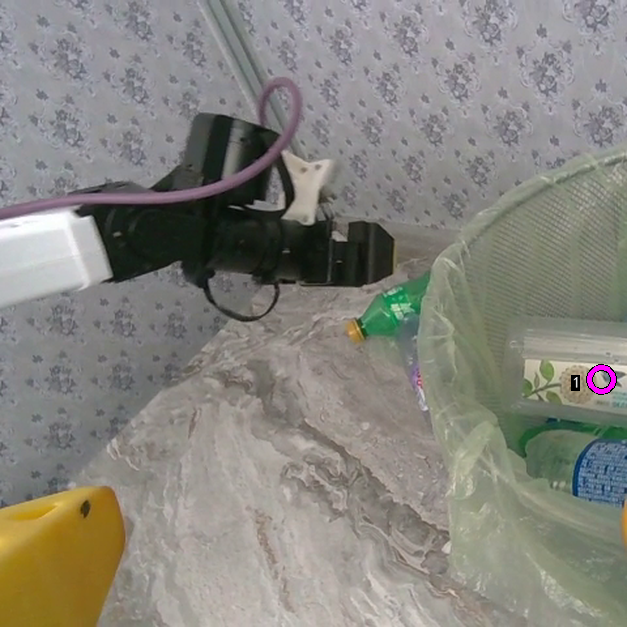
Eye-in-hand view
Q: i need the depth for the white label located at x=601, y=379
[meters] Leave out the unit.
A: 0.302
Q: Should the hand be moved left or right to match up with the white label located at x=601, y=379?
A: right
